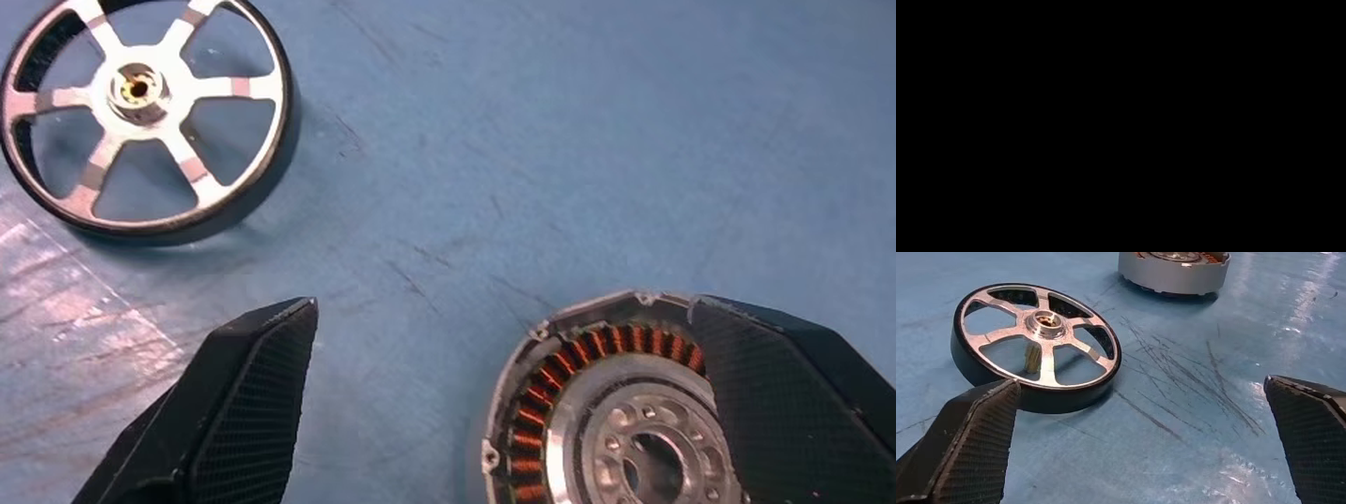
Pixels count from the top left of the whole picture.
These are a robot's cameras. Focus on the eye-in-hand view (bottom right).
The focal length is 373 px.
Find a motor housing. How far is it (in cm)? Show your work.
Pixel: (1174, 263)
Endpoints: (1118, 256), (1225, 275)
Size in the image = √((1225 - 1118)² + (275 - 256)²) = 109 px
Physical size ≈ 8.8 cm
Depth = focal length × physical size / size in the image = 373 × 8.8 / 109 = 30.1 cm
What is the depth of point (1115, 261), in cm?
37.0
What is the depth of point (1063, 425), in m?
0.164
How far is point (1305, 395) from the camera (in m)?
0.085
